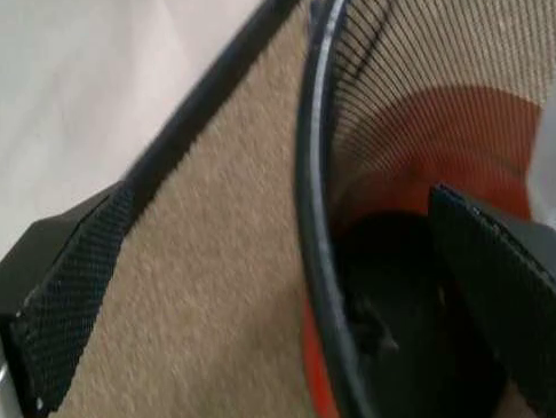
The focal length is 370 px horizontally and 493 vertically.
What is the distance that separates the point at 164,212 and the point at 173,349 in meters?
0.107

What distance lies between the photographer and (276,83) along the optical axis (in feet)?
1.409

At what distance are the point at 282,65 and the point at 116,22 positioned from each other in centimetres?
22.0

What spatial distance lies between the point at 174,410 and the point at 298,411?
11.2cm

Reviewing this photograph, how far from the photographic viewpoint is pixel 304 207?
0.370ft

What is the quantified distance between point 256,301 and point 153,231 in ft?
0.400

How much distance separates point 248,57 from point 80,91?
20.5 centimetres

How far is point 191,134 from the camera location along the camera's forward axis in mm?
399

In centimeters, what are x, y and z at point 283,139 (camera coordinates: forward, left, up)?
(41.1, -0.5, 5.8)

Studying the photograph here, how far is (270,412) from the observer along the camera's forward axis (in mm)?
338

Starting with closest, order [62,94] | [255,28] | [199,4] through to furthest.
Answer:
[62,94]
[199,4]
[255,28]

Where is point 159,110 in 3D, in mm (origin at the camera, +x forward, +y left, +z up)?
(344, 113, 70)

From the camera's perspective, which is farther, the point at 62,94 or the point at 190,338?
the point at 190,338

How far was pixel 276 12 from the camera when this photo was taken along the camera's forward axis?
1.388 feet

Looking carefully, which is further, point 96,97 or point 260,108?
point 260,108

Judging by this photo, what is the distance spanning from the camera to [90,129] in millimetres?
283

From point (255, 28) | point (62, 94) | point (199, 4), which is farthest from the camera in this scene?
point (255, 28)

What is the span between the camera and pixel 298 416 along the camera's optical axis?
1.115ft

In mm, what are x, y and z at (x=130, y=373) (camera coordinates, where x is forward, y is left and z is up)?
(345, 139, -117)

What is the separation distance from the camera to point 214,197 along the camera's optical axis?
0.394m

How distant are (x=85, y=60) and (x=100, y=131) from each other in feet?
0.180

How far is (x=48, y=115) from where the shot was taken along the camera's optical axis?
0.795 ft
